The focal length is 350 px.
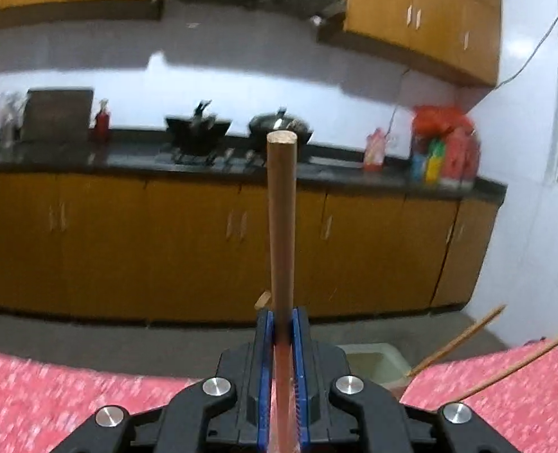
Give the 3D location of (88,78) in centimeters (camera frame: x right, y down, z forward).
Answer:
(-102.6, -79.7, 154.7)

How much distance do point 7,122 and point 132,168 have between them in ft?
3.195

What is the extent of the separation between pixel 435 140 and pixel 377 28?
84.0 cm

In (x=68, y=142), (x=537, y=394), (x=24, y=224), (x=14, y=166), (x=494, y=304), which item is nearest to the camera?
(x=537, y=394)

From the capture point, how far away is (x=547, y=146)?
1458 mm

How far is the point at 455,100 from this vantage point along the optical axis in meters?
2.140

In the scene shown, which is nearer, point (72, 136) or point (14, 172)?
point (14, 172)

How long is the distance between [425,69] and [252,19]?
1.105 meters

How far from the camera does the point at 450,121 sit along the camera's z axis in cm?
190.7

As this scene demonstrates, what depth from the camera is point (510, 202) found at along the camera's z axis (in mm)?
1731

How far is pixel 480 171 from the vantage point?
1967 mm

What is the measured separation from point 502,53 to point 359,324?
6.360 ft

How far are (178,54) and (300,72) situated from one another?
26.97 inches

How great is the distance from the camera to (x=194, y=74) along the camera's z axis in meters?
1.699

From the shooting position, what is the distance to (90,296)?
1359mm

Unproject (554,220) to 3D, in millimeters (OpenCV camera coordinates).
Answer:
(1465, -40, 1418)

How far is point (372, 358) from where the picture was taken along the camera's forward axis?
13.90 inches

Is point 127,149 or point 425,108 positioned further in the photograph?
point 425,108

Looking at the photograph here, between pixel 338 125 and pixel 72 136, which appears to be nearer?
pixel 72 136

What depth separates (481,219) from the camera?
1.791 m

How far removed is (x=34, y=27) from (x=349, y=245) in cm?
211.0

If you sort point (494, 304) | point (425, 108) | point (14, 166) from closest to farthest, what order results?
1. point (14, 166)
2. point (494, 304)
3. point (425, 108)

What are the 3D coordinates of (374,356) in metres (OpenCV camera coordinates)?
(0.105, 0.142, 0.354)
